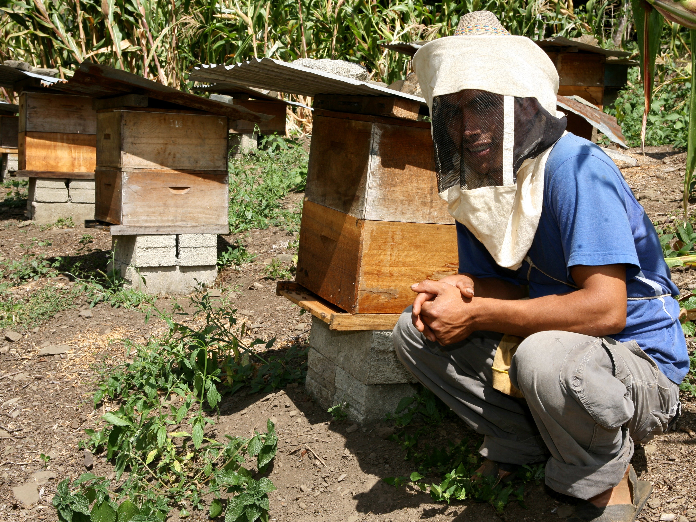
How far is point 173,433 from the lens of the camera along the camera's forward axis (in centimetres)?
271

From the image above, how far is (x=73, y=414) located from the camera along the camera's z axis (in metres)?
3.25

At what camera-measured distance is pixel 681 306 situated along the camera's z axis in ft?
9.50

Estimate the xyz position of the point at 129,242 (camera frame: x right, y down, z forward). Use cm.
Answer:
(-154, -13, 481)

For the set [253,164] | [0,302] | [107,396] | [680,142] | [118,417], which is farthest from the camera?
[253,164]

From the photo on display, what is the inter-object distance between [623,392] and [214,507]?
56.6 inches

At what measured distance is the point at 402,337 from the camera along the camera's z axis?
7.51 feet

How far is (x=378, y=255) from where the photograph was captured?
261cm

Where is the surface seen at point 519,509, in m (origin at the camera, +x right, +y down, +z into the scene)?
(0.56, 0.81, 2.16)

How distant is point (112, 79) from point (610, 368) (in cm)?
367

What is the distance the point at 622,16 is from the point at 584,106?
304 inches

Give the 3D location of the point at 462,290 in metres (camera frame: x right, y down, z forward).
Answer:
(0.36, 0.09, 2.09)

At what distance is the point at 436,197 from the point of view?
2.67 metres

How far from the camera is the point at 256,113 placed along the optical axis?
4.88m

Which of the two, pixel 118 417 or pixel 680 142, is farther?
pixel 680 142

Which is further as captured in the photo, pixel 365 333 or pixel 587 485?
pixel 365 333

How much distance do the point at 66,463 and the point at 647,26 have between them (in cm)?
270

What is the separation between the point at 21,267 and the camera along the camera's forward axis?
5305 mm

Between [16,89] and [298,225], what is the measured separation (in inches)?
133

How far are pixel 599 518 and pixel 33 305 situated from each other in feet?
12.7

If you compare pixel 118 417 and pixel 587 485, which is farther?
pixel 118 417

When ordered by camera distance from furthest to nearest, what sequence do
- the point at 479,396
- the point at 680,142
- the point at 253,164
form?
1. the point at 253,164
2. the point at 680,142
3. the point at 479,396

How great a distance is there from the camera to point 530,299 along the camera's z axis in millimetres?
1987
